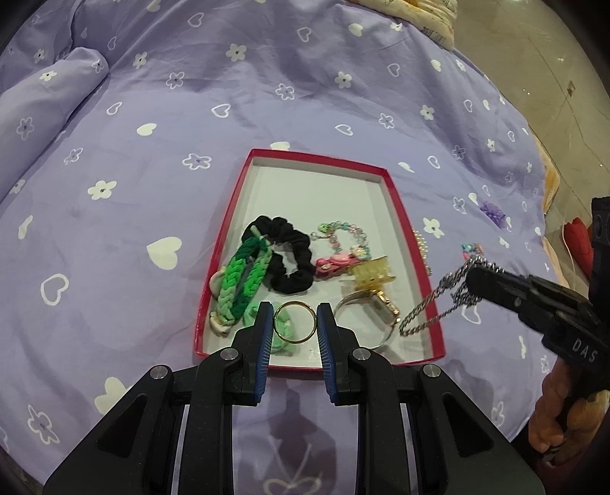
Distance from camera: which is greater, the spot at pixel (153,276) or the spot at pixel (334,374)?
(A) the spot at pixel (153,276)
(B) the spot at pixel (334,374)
A
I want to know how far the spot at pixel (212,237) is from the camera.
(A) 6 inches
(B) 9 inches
B
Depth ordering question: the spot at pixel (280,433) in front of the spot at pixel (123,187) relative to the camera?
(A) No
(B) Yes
B
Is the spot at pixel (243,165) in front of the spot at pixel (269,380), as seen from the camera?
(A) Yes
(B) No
B
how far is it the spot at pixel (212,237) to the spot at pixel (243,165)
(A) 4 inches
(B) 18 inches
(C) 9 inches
A
